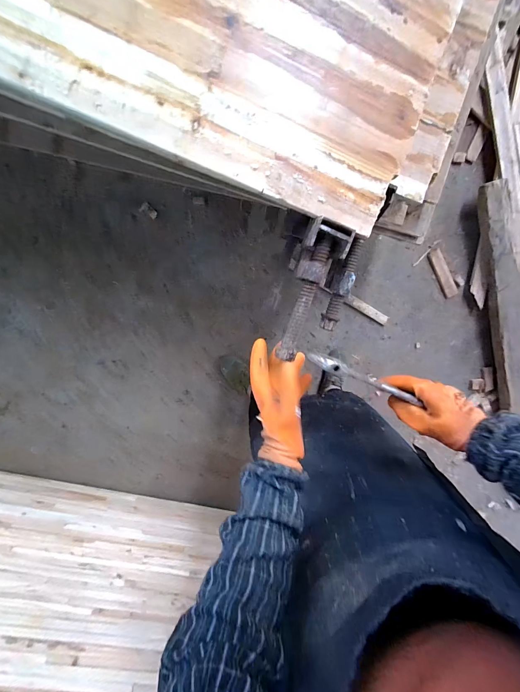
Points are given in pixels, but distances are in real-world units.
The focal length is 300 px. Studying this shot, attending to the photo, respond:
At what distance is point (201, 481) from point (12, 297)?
0.934 m

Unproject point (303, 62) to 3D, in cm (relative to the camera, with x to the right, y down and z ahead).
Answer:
(5.3, -34.2, 33.8)

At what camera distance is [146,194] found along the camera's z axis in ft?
3.184

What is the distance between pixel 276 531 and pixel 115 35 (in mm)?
579

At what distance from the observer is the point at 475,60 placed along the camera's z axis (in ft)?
1.277

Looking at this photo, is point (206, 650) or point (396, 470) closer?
point (206, 650)

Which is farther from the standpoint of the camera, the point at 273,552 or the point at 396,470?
the point at 396,470

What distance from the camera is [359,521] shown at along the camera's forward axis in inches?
18.19

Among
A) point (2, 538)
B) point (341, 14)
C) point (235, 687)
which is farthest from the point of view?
point (2, 538)

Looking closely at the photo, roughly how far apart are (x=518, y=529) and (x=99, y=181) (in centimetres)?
244.0

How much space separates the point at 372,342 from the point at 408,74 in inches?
36.09

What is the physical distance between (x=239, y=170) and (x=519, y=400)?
1.413 meters

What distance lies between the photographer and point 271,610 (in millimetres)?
325

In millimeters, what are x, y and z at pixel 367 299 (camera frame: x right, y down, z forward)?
(412, -182, 1117)

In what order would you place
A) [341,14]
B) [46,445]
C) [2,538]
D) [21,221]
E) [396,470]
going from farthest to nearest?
1. [46,445]
2. [21,221]
3. [2,538]
4. [396,470]
5. [341,14]

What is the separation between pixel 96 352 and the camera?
110.3cm

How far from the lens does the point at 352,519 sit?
46.6 centimetres

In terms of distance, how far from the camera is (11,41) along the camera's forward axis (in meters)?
0.309

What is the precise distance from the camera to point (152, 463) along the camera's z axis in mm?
1185

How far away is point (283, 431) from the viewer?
390 mm

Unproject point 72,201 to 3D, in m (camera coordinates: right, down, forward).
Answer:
(-0.627, -0.492, 1.004)

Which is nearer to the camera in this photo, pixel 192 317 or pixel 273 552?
pixel 273 552

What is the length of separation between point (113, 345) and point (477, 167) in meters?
1.455
